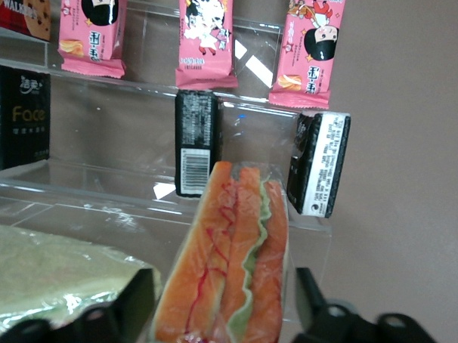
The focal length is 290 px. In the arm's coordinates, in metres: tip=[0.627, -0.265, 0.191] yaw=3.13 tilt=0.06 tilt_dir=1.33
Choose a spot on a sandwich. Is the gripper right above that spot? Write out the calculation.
Sandwich: at (227, 273)
Spot straight below the gripper: (226, 274)
Offset right in the picture ≈ 0.003 m
Offset up in the picture ≈ 0.016 m
Picture right, in the arm's axes = (cos(yaw), sin(yaw)) = (cos(3.13), sin(3.13)) = (-1.000, 0.012)
Picture up, in the arm's axes = (-sin(yaw), cos(yaw)) = (-0.012, -1.000)
Move = offset right × picture right + offset up × picture up = 0.003 × (-1.000, 0.012) + 0.016 × (-0.012, -1.000) = (-0.003, -0.016) m
Target = tip + move = (0.627, -0.265) + (-0.003, -0.016) = (0.624, -0.281) m
Distance to move = √((-0.003)² + (-0.016)²) = 0.016 m
Lined up (within 0.02 m)? 0.016 < 0.02, so yes
